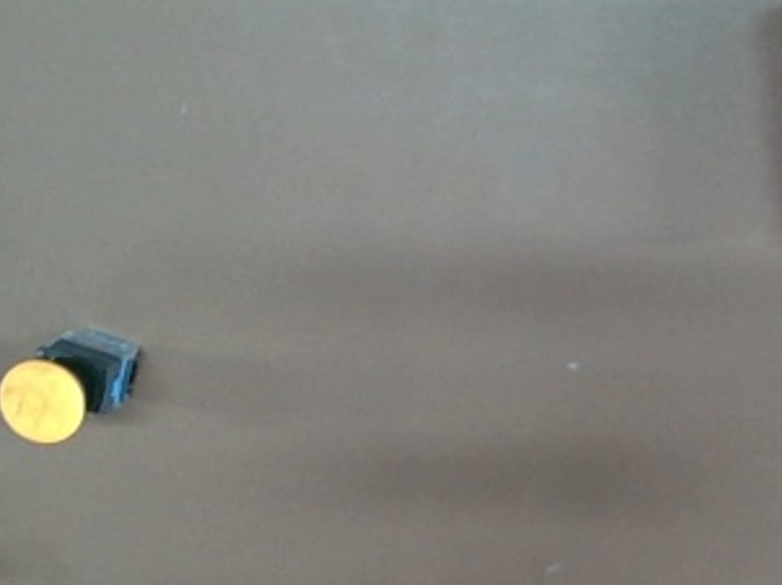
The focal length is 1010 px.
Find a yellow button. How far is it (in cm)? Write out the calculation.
Pixel: (42, 399)
Opposite edges: (41, 361), (41, 441)
Size in pixels = 441 - 361 = 80 px
Physical size ~ 3.7 cm
Distance = focal length * physical size / size in pixels = 1010 * 3.7 / 80 = 46.7 cm
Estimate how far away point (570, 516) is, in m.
0.541
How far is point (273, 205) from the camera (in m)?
0.497
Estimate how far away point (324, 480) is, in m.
0.541
